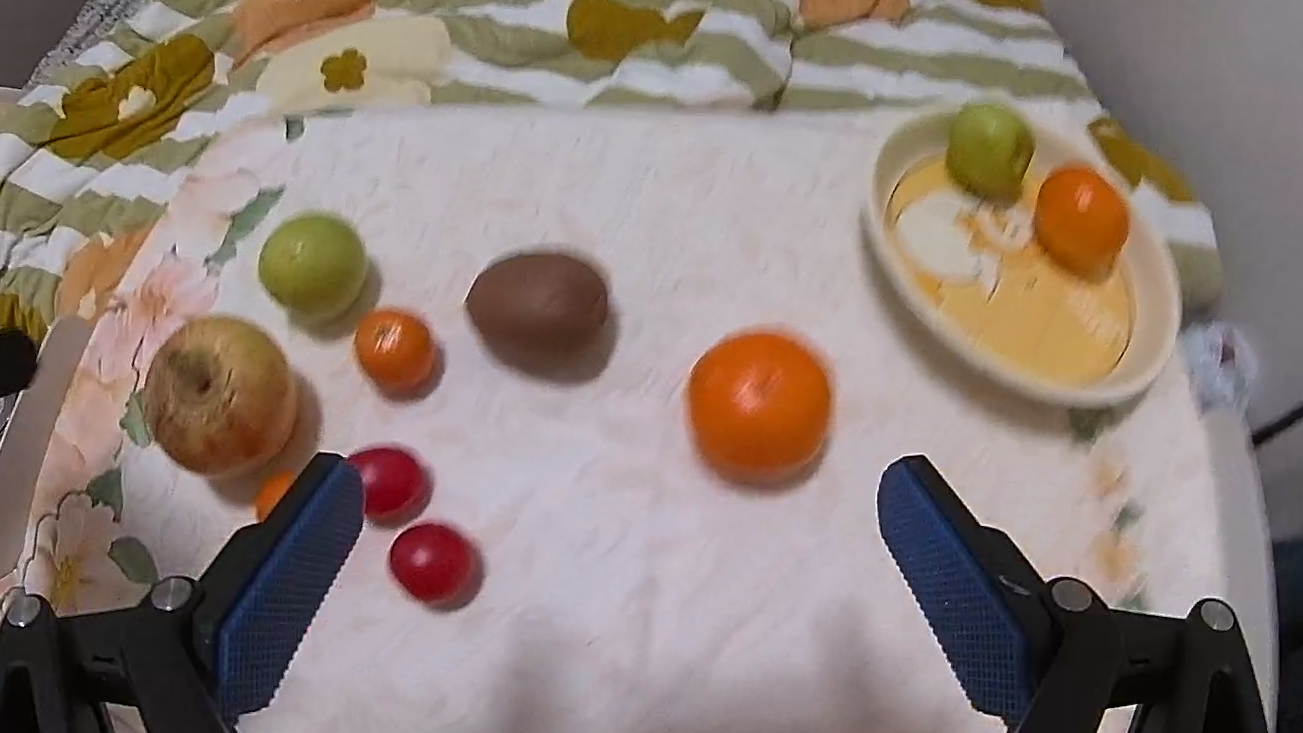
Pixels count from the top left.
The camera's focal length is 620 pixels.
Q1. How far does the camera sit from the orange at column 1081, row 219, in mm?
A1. about 254 millimetres

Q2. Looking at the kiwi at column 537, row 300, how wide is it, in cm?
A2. about 6.1 centimetres

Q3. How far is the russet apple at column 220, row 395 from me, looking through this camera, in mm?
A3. about 207 millimetres

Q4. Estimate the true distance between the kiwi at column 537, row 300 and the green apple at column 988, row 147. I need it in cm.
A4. about 25.1 centimetres

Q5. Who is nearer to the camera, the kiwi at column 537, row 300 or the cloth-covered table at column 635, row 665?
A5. the cloth-covered table

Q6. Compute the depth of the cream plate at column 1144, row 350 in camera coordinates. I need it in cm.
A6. about 22.7 centimetres

